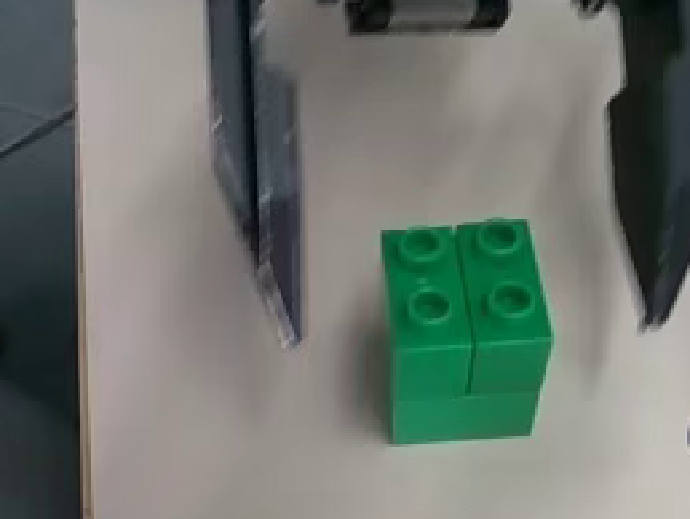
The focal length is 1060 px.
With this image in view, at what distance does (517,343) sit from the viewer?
203 mm

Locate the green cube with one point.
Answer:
[466,335]

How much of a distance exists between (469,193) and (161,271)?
82mm

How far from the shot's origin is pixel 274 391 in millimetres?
243

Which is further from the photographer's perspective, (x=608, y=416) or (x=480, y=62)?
(x=480, y=62)

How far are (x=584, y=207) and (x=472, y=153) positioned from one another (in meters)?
0.034

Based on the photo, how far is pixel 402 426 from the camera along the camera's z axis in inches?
8.82

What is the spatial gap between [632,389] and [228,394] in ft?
0.299

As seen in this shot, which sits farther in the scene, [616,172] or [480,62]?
[480,62]

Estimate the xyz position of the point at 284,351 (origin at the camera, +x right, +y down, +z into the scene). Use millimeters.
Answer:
(-15, 22, 250)

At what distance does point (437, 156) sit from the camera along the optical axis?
0.946ft

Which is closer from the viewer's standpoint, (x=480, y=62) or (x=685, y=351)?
(x=685, y=351)

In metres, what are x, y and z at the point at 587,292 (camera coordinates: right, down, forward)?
(0.057, 0.008, 0.256)

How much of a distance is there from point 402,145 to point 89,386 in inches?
4.25

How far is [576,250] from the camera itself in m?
0.264

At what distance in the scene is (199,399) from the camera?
24.3cm

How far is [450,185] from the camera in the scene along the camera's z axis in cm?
28.1

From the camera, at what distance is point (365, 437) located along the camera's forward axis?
0.234 metres
